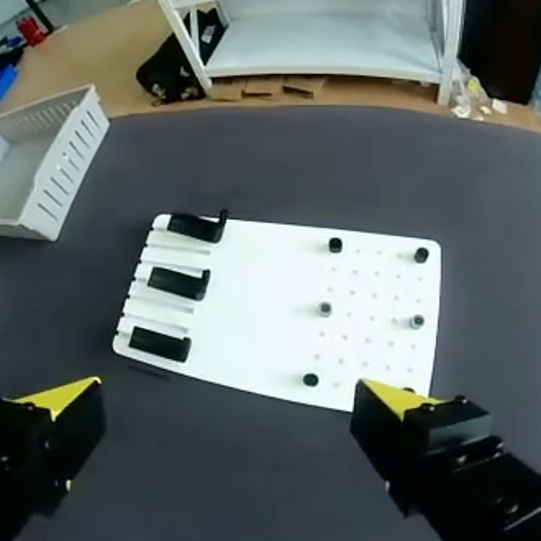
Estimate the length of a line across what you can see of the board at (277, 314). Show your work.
True size ≈ 15.8 cm
Edges: (268, 395), (288, 225)
Size in pixels = √((288 - 268)² + (395 - 225)²) = 171 px
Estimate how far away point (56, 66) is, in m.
2.475
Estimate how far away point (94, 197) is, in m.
0.436
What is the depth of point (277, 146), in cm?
38.2
